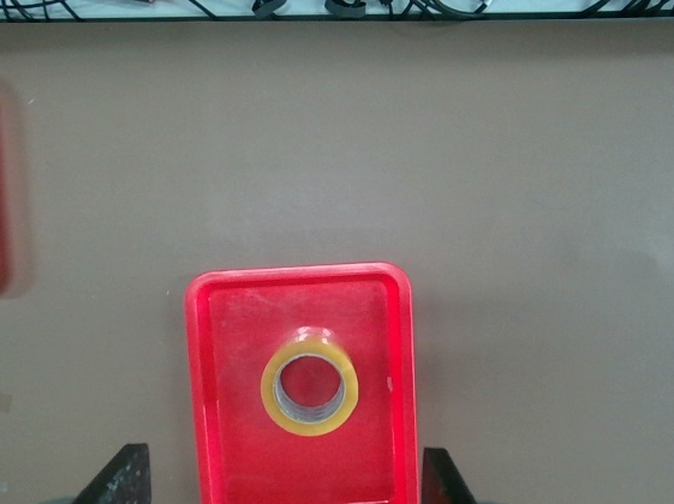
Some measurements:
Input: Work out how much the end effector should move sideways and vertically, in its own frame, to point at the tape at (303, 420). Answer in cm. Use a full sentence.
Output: Move the gripper 0.7 cm to the left and 13.6 cm down.
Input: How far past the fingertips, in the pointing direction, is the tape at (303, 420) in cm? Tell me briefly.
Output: 36.5 cm.
